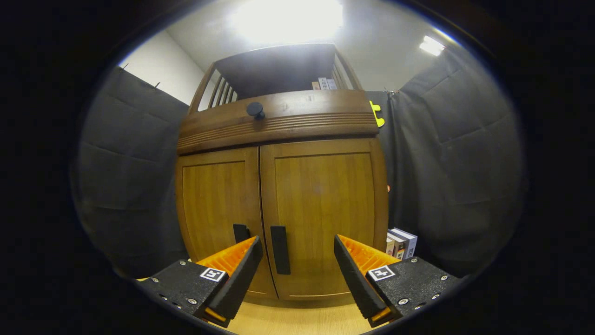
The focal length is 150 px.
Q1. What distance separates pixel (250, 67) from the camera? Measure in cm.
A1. 53.4 centimeters from the camera.

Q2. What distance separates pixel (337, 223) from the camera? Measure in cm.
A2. 28.2 centimeters from the camera.

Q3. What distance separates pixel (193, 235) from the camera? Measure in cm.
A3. 30.3 centimeters from the camera.

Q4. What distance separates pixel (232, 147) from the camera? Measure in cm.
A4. 32.7 centimeters from the camera.

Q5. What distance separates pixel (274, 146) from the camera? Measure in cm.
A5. 31.2 centimeters from the camera.

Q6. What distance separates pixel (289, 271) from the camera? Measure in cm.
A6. 26.1 centimeters from the camera.

